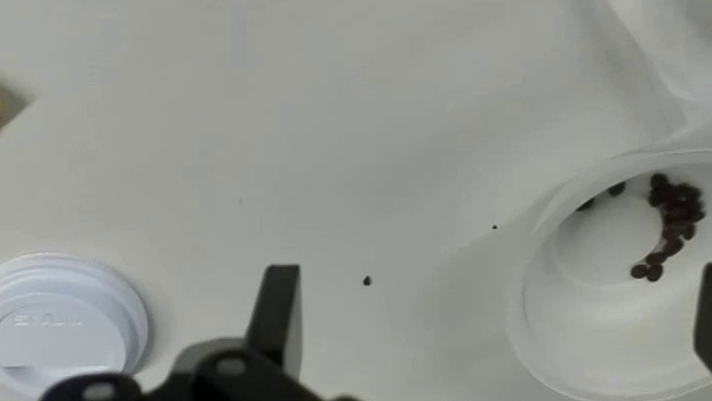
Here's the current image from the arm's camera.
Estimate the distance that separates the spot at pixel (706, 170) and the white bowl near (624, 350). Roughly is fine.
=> It's about 111mm.
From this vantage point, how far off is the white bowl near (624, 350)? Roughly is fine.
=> It's roughly 417mm from the lens.
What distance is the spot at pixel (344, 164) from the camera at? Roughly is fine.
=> Maybe 375mm.
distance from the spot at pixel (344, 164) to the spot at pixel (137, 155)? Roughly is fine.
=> I get 102mm.
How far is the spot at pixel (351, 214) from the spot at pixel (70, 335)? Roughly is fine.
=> 162mm or so.
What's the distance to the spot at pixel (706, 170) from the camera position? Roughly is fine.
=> Its depth is about 380mm.
